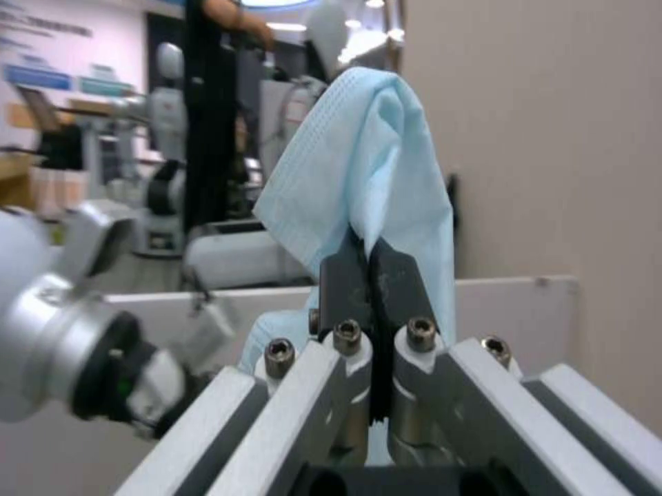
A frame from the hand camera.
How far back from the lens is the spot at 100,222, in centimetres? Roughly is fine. Somewhere near 28 cm.
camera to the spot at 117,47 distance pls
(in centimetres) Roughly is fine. About 475 cm from the camera.
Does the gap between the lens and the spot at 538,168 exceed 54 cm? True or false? True
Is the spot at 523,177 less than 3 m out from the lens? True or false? True
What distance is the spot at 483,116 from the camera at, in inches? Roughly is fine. Around 59 in.
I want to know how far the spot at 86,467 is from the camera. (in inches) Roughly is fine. 27 in, roughly.
